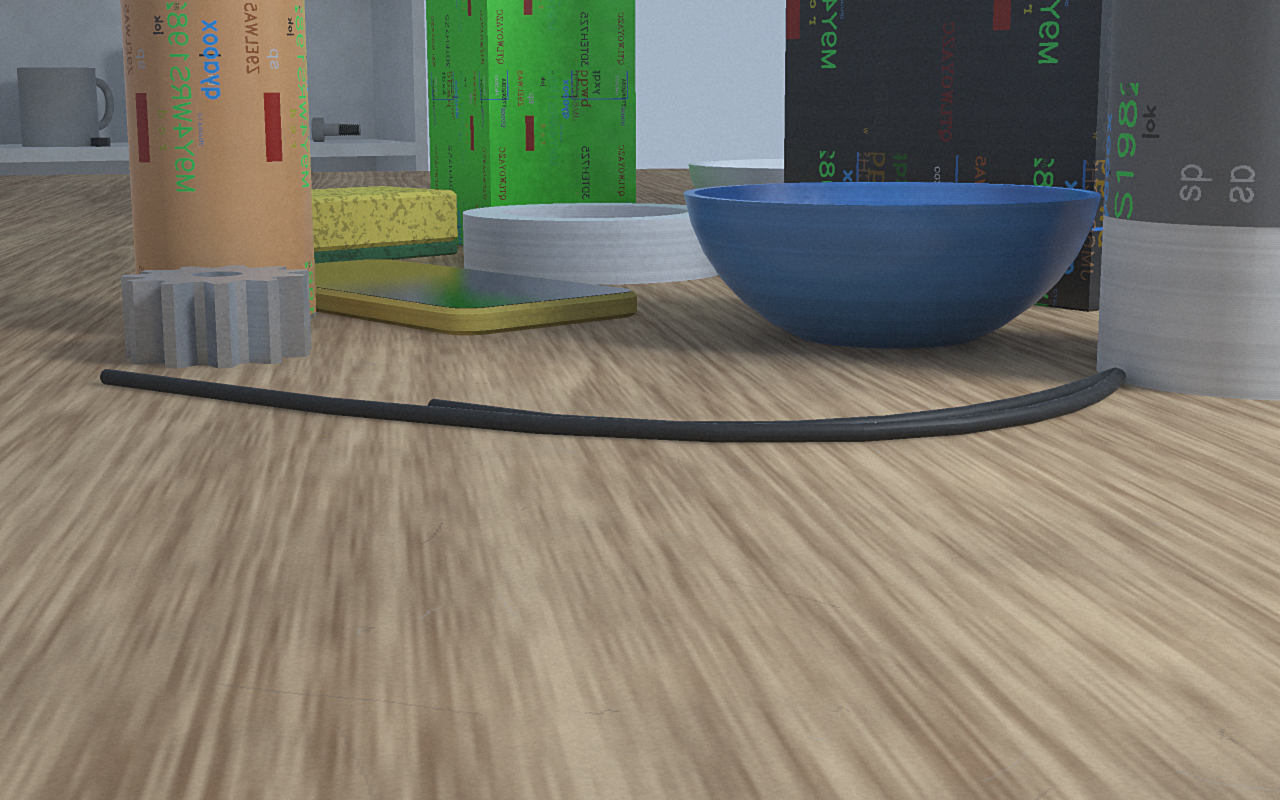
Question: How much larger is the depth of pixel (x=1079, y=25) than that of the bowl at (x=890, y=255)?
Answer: 0.101m

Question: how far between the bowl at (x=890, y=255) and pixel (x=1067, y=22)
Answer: 0.153m

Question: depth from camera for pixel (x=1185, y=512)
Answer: 0.287m

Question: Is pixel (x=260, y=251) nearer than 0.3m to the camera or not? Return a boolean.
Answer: False

